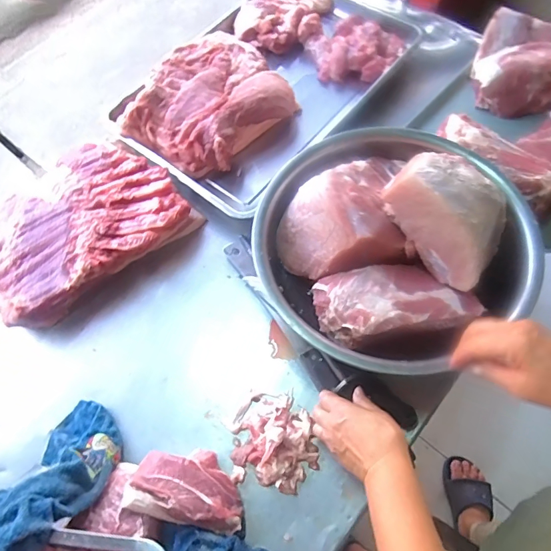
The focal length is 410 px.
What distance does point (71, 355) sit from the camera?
636mm

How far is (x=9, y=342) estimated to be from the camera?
2.146ft

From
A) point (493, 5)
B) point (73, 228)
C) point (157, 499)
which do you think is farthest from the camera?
point (493, 5)

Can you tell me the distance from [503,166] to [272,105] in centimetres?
41.5

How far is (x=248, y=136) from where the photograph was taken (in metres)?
0.77

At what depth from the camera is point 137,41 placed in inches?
79.26

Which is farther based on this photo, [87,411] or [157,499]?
[87,411]

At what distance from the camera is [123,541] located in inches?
16.43

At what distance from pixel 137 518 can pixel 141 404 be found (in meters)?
0.15

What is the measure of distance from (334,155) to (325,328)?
0.876 feet

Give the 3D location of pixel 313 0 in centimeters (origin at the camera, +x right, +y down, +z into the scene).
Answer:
(8.4, -60.0, 89.8)

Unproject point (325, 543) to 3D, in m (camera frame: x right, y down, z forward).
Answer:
(0.063, 0.338, 0.517)

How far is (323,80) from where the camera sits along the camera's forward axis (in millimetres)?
874

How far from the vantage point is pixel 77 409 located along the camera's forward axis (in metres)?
0.59

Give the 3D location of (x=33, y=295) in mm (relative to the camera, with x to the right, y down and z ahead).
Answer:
(-363, 29, 616)

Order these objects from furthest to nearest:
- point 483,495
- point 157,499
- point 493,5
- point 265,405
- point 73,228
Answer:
point 493,5 → point 483,495 → point 73,228 → point 265,405 → point 157,499

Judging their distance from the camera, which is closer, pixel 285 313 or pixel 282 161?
pixel 285 313

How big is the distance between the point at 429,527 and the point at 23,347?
2.025ft

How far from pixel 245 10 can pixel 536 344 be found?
0.92m

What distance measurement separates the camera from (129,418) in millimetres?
592

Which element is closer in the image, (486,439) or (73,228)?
(73,228)

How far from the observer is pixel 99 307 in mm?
665

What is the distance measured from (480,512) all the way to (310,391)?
731 millimetres
